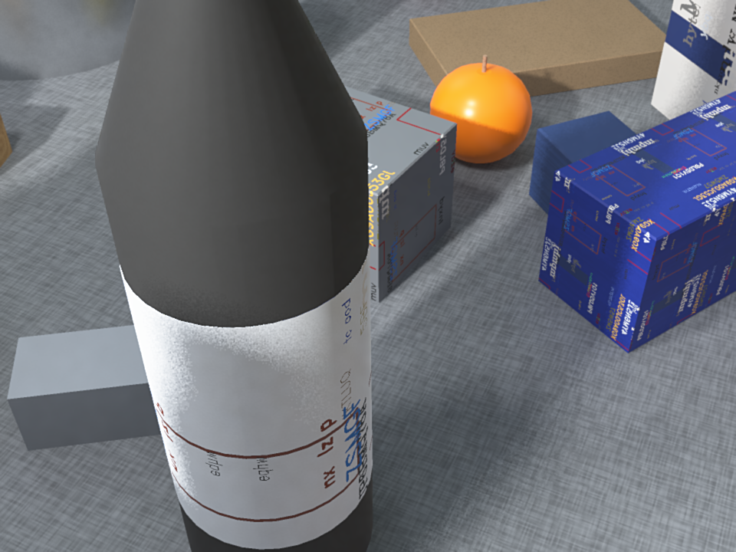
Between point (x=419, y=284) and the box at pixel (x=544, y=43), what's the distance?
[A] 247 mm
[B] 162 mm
[A] 247 mm
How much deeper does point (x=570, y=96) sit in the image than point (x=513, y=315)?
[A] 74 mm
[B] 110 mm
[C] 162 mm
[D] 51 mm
[C] 162 mm
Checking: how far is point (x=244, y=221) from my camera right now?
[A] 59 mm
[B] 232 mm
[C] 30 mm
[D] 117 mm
[B] 232 mm
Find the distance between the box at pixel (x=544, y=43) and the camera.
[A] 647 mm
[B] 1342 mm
[A] 647 mm
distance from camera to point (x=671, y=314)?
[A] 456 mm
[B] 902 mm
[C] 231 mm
[A] 456 mm
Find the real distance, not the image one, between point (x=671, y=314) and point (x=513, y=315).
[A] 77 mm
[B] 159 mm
[A] 77 mm
